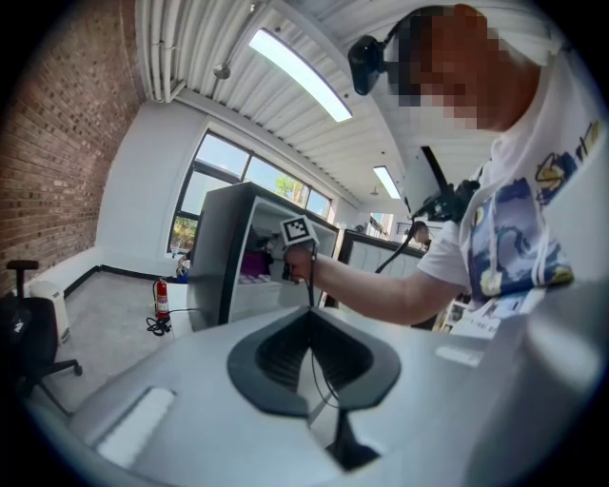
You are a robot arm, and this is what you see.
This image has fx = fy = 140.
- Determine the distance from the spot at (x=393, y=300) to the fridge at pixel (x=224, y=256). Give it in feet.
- around 1.1 ft
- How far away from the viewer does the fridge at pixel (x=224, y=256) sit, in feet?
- around 0.8 ft
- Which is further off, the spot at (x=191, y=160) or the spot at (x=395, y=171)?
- the spot at (x=395, y=171)
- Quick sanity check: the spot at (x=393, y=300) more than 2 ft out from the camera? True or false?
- false
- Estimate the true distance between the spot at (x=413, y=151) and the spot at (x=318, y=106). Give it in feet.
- around 5.0 ft
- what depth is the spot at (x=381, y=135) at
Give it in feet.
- around 5.3 ft
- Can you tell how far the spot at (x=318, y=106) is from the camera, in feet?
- around 4.7 ft
